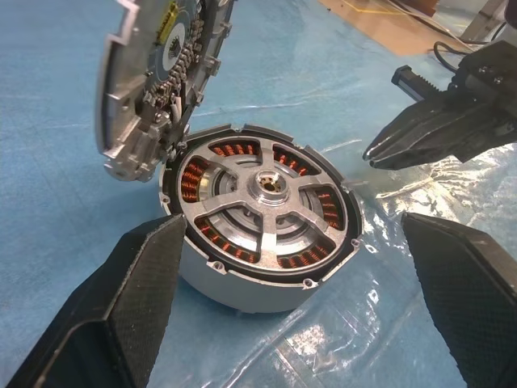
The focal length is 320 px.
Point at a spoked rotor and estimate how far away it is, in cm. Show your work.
Position in the image: (262, 212)
Endpoints: (176, 160), (330, 276)
Size in the image = sqrt((330 - 176)^2 + (276 - 160)^2) = 193 px
Physical size: about 8.1 cm
Distance from the camera = focal length * physical size / size in the image = 320 * 8.1 / 193 = 13.4 cm
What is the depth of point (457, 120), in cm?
16.9
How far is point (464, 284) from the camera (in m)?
0.073
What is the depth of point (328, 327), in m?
0.149
